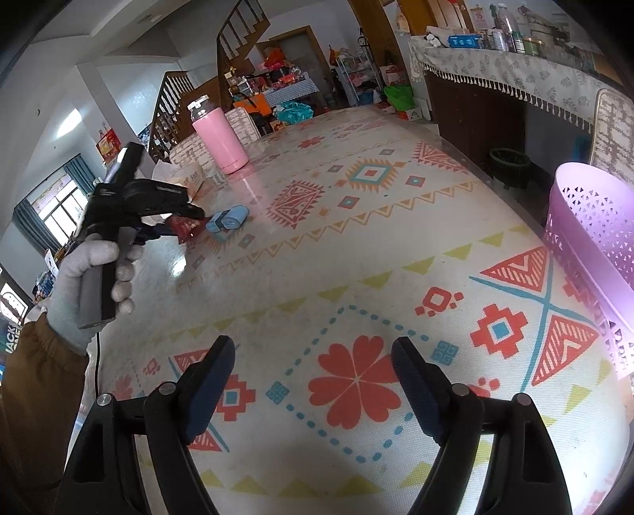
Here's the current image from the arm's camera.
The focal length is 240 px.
How far does the blue wrapper seen at (x=230, y=220) lie from the point of view of this shot? -> 27.7 cm
Estimate depth: the spot at pixel (x=133, y=152). -> 20.5 cm
Find the real distance, not the image one, between the red wrapper seen at (x=184, y=229) and the blue wrapper seen at (x=230, y=220). -> 7.9 cm
Estimate how far from the lens the spot at pixel (x=230, y=323) is. -> 18.3 cm
